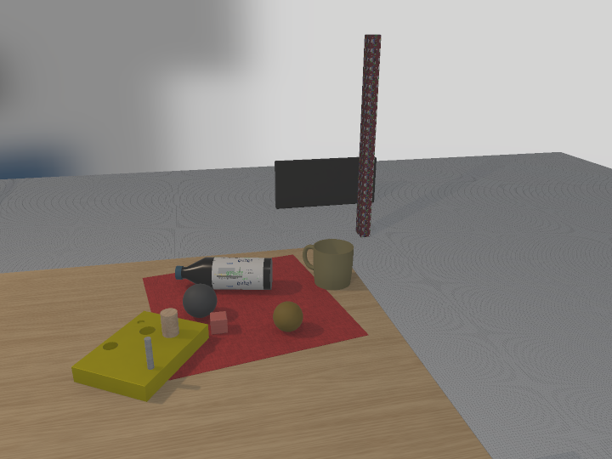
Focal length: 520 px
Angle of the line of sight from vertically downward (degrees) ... 69
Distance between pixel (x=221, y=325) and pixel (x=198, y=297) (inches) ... 2.9
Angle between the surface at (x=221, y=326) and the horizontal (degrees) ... 90
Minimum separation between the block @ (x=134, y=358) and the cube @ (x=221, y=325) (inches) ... 0.4
